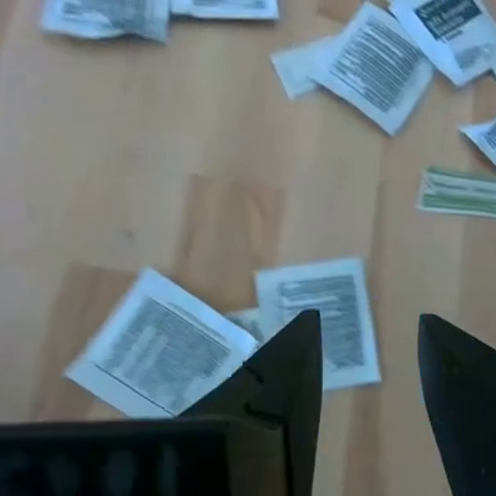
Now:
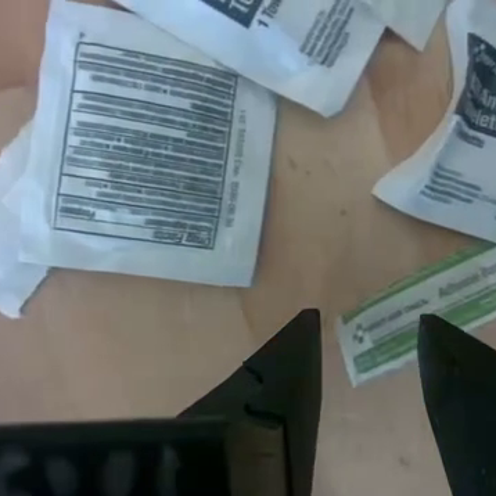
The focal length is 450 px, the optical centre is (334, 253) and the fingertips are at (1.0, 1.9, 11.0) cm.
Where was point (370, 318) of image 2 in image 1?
[437, 179]
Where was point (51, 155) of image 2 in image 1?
[341, 47]
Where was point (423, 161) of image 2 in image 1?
[487, 124]
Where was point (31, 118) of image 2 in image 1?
[340, 33]
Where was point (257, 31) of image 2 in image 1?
[439, 43]
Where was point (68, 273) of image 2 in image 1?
[325, 91]
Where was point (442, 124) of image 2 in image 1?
out of view
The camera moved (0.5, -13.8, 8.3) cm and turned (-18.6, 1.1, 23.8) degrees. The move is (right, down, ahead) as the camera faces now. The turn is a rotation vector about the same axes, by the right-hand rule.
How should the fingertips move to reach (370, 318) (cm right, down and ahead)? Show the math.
Match in image 1: (437, 179)
Lens distortion: small
Without the rotation = (437, 179) rotated by (18.6, -1.1, -23.8) degrees = (365, -21)
Shift in y = -21 - 318 = -339 px
Pixels from centre = -21 - 253 = -274 px
Depth = (focal length × move down - pixels from centre × move ahead) / shift = (450 × (-13.8) - (-274) × 8.3) / (-339) = (-6210 - (-2274.2)) / (-339) = -3935.8 / (-339) = 11.6 cm
Right of the camera = (x - centre x) × depth / focal length = (370 - 334) × 11.6 / 450 = 0.9 cm
Down from the camera = (y - centre y) × depth / focal length = (318 - 253) × 11.6 / 450 = 1.7 cm
From the fingertips = (right, down, depth) - fingertips = (0.9, 1.7, 11.6) - (1.0, 1.9, 11.0) = (-0.1, -0.2, 0.6) cm
If I closed now, would that point be between the fingertips? maybe
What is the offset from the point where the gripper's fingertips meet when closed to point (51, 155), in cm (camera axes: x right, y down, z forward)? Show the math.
Match in image 1: (341, 47)
Lens distortion: small
Without the rotation = (341, 47) rotated by (18.6, -1.1, -23.8) degrees = (194, -143)
Shift in y = -143 - 155 = -298 px
Pixels from centre = -143 - 253 = -396 px
Depth = (focal length × move down - pixels from centre × move ahead) / shift = (450 × (-13.8) - (-396) × 8.3) / (-298) = (-6210 - (-3286.8)) / (-298) = -2923.2 / (-298) = 9.8 cm
Right of the camera = (x - centre x) × depth / focal length = (51 - 334) × 9.8 / 450 = -6.2 cm
Down from the camera = (y - centre y) × depth / focal length = (155 - 253) × 9.8 / 450 = -2.1 cm
From the fingertips = (right, down, depth) - fingertips = (-6.2, -2.1, 9.8) - (1.0, 1.9, 11.0) = (-7.2, -4.0, -1.2) cm
If I closed now, would that point be between the fingertips? no
